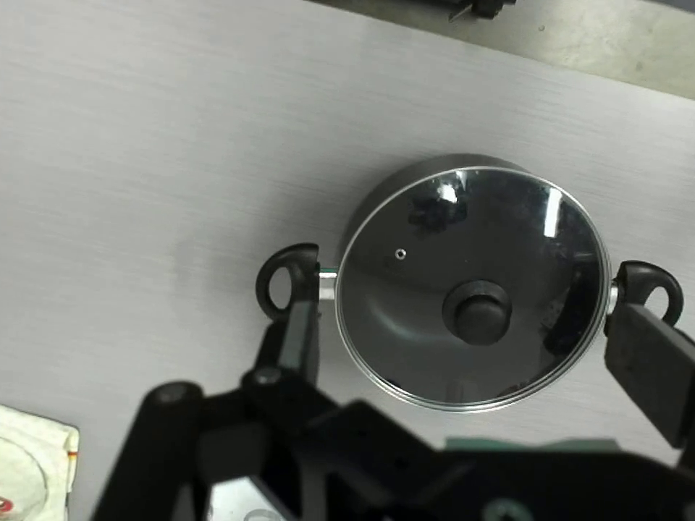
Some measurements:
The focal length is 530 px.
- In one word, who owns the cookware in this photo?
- Unknown
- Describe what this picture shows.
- Seen from above, a dark pot with a glass lid and two black handles sits on a grey surface between the fingers of a black gripper, with part of a pale cloth at the lower left.
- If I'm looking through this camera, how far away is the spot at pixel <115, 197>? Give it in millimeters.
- 582 mm
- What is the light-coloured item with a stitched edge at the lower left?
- A piece of cloth
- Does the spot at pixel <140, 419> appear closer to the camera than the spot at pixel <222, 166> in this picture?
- yes
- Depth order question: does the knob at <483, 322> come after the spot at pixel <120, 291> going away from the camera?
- no
